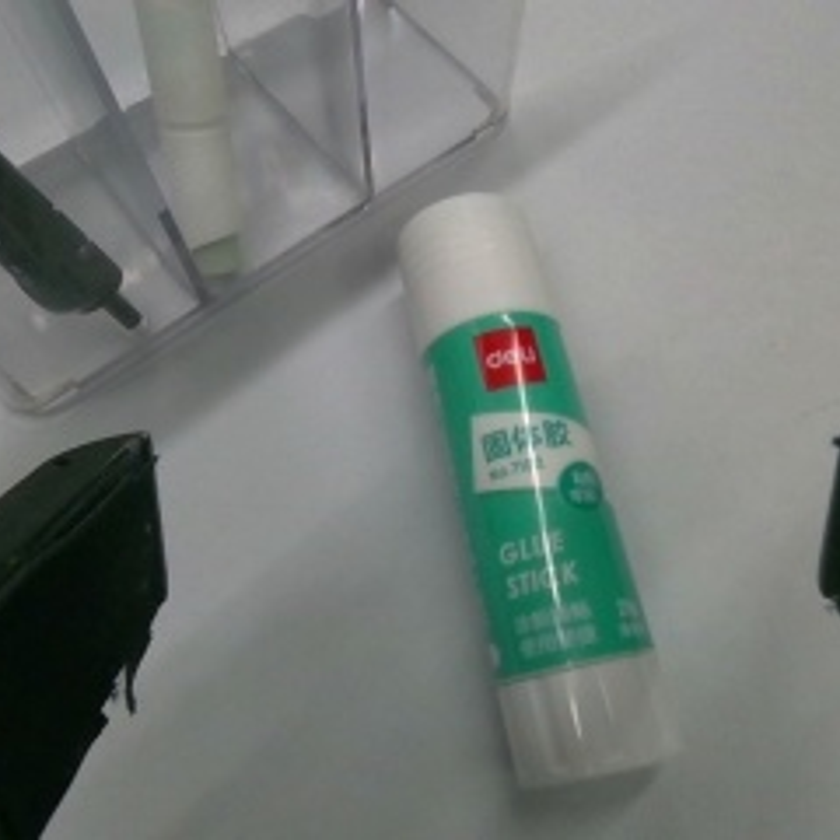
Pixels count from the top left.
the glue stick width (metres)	0.02
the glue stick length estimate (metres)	0.10
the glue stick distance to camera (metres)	0.11
